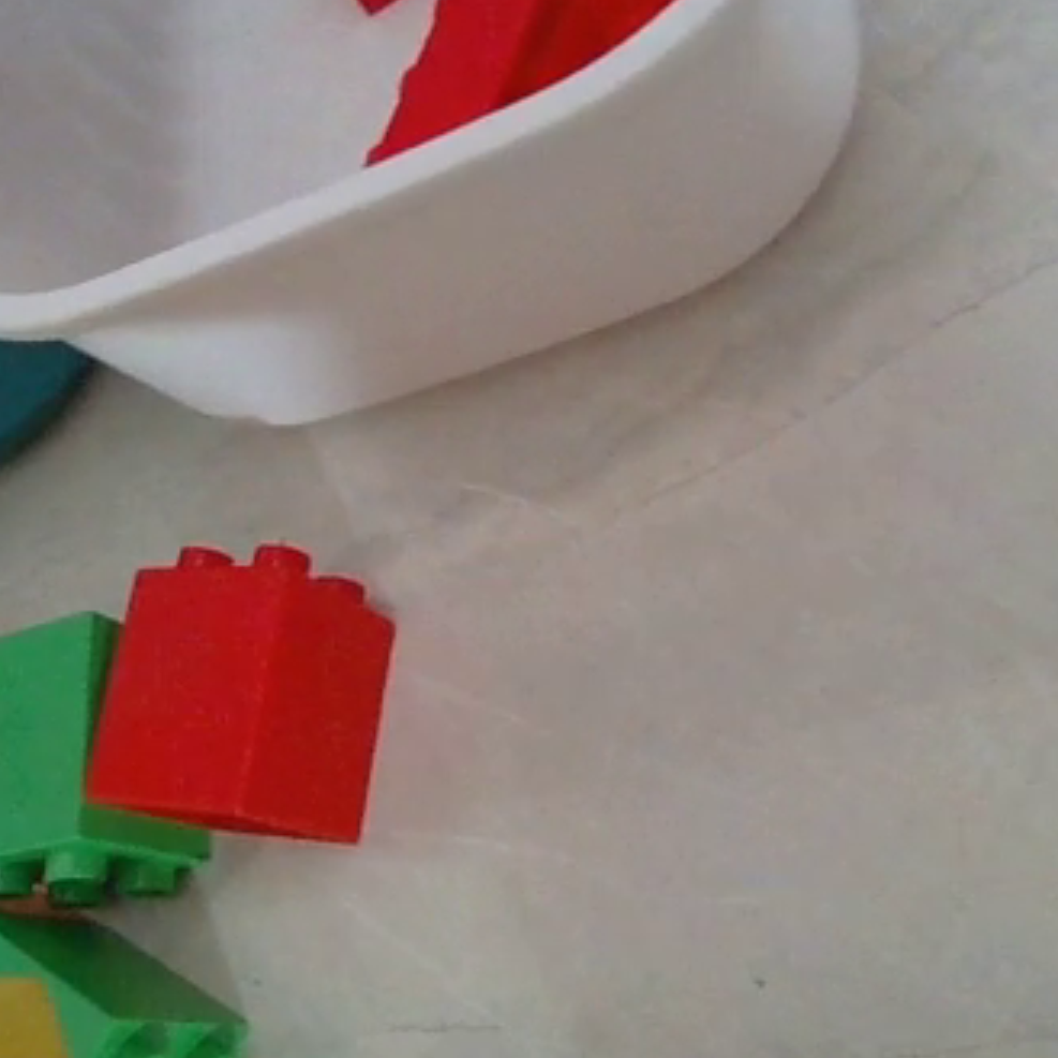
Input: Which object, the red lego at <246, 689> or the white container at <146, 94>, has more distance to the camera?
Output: the white container
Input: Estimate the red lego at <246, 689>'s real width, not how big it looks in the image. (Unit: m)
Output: 0.044 m
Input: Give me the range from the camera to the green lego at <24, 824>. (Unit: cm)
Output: 19.9 cm
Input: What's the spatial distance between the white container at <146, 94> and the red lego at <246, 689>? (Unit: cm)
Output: 15.4 cm
